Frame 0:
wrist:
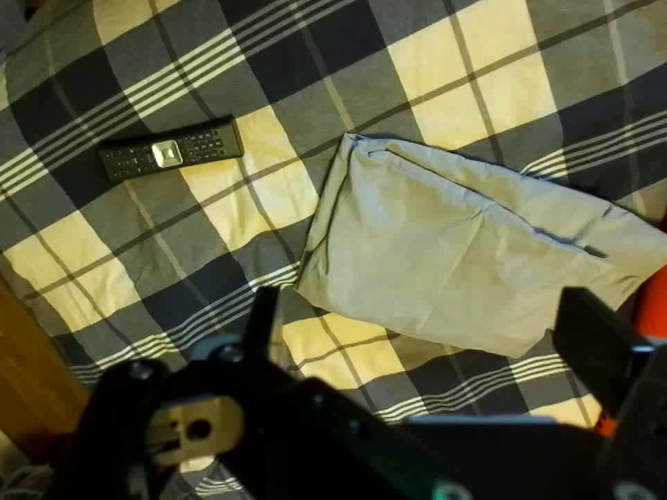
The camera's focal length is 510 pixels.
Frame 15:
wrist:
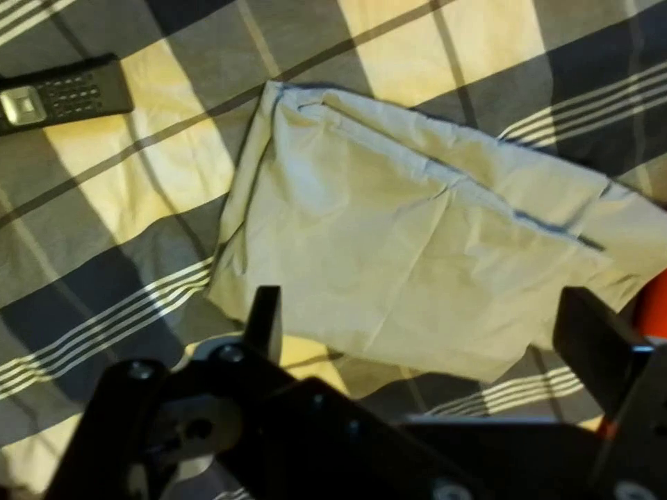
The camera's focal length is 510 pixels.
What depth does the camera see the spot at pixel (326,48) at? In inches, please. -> About 18.8 in
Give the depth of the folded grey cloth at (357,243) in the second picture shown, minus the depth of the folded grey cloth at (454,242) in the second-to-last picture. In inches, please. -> -5.7 in
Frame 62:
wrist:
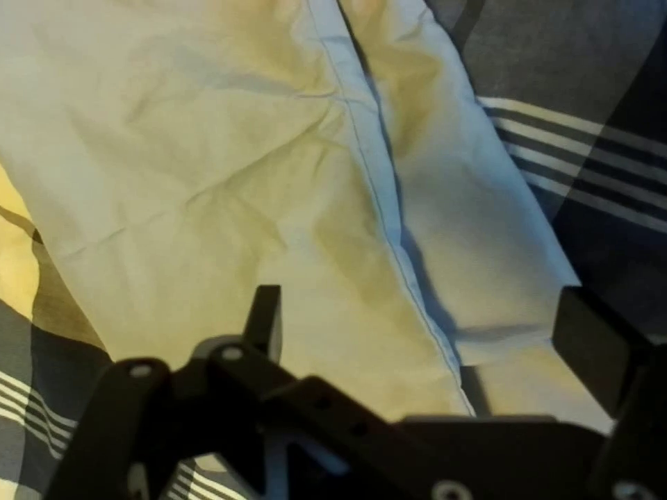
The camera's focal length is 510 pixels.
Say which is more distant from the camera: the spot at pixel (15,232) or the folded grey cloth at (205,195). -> The spot at pixel (15,232)
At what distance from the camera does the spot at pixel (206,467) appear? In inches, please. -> About 14.4 in
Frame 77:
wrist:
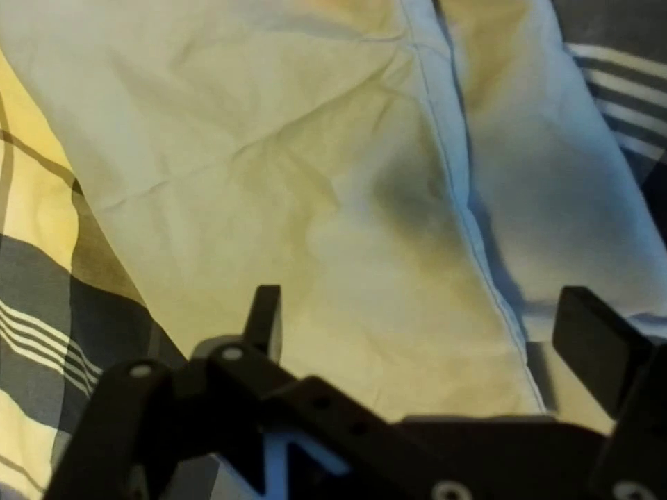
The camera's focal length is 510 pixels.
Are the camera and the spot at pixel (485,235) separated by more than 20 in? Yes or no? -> No
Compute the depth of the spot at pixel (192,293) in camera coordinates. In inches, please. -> About 11.8 in
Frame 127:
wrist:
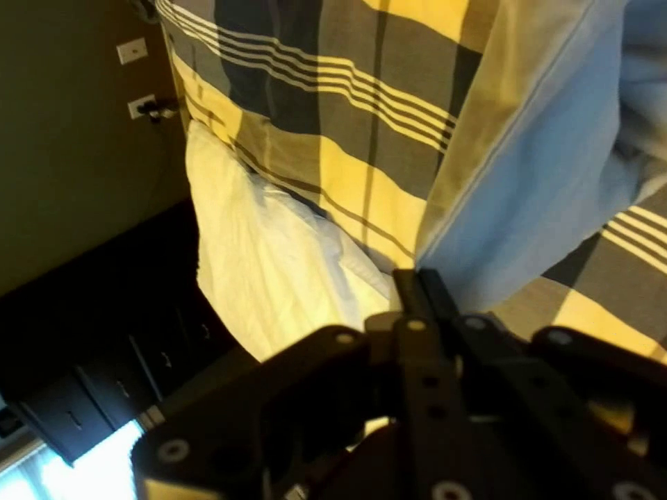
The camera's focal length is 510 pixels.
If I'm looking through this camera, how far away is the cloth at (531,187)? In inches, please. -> About 6.6 in
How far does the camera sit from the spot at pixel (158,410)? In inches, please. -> About 101.4 in
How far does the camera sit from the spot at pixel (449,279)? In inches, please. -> About 6.9 in
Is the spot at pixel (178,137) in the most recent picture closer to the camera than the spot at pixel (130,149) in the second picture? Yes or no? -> No
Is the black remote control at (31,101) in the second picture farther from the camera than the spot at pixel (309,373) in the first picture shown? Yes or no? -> No
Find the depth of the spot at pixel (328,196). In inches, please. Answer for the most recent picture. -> About 24.4 in
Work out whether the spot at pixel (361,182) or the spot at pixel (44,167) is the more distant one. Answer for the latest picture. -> The spot at pixel (44,167)
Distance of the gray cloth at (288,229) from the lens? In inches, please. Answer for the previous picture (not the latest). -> About 10.5 in
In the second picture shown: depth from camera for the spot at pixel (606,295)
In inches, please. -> About 22.9 in
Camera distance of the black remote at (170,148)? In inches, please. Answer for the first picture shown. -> About 25.6 in
